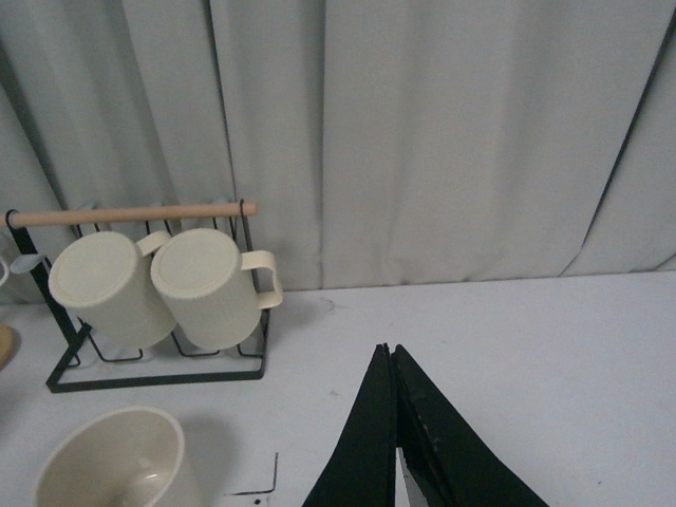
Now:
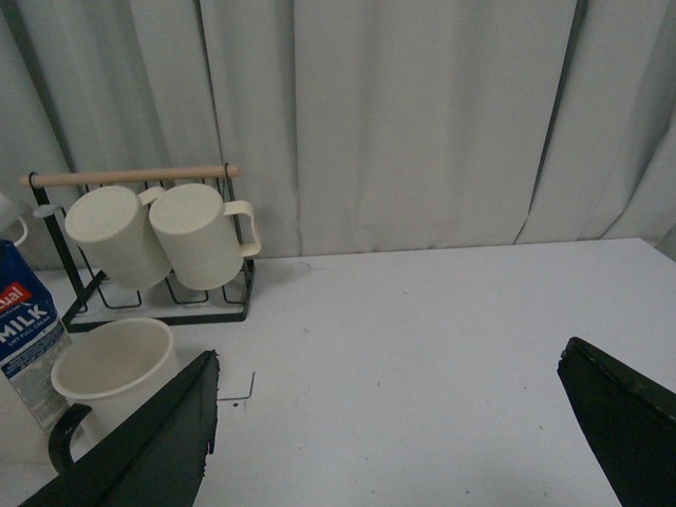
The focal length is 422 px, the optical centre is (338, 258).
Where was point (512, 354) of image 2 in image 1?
[579, 430]
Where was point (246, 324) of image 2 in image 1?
[264, 384]
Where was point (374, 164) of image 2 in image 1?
[412, 193]
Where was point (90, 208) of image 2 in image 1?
[78, 261]
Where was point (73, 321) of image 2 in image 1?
[62, 379]
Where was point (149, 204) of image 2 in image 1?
[151, 254]
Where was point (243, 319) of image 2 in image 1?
[260, 377]
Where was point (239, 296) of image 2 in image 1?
[254, 344]
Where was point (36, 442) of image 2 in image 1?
out of view
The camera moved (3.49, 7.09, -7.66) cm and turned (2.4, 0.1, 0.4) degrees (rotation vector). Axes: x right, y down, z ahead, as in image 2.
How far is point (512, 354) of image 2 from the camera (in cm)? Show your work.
Same point in image 1: (579, 430)
Lens distortion: small
With the camera's turn undone = (579, 430) rotated by (-2.4, -0.1, -0.4) degrees = (584, 449)
Shift in y = 449 - 354 = 95 px
Pixels from centre = 449 - 258 = 191 px
Depth = (focal length · move down - pixels from centre · move ahead) / shift = (422 · 7.09 - 191 · (-7.66)) / 95 = (2991.98 - (-1463.06)) / 95 = 4455.04 / 95 = 46.9 cm
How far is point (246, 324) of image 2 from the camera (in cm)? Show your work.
Same point in image 1: (264, 384)
Lens distortion: small
With the camera's turn undone = (264, 384) rotated by (-2.4, -0.1, -0.4) degrees = (263, 404)
Shift in y = 404 - 324 = 80 px
Pixels from centre = 404 - 258 = 146 px
Depth = (focal length · move down - pixels from centre · move ahead) / shift = (422 · 7.09 - 146 · (-7.66)) / 80 = (2991.98 - (-1118.36)) / 80 = 4110.34 / 80 = 51.4 cm
